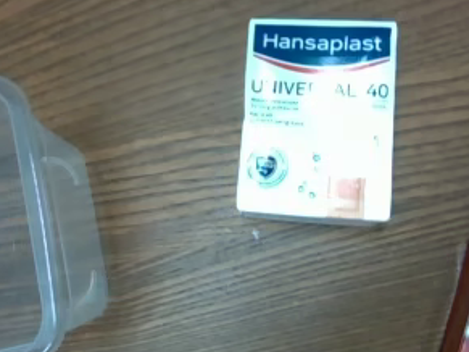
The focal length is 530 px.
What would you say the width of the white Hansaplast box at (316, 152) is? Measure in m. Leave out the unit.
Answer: 0.078
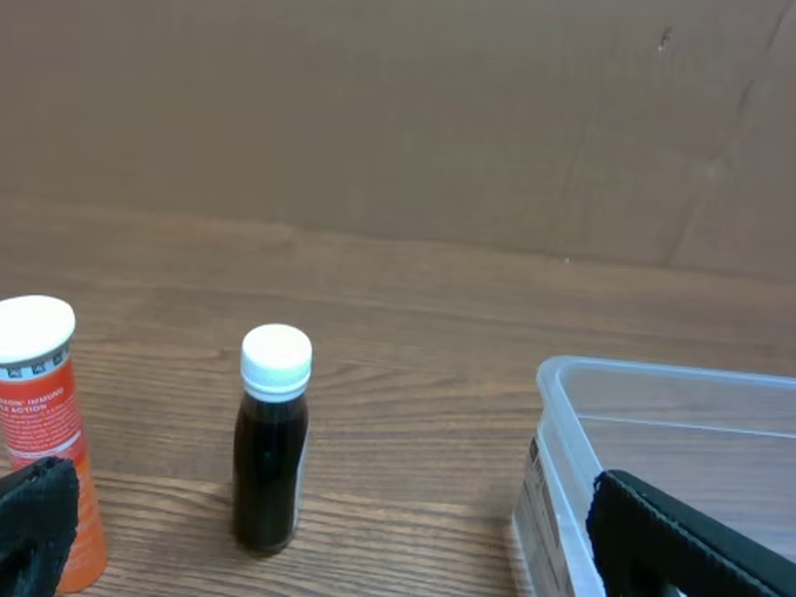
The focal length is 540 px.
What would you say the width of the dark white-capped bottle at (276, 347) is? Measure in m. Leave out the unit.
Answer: 0.030
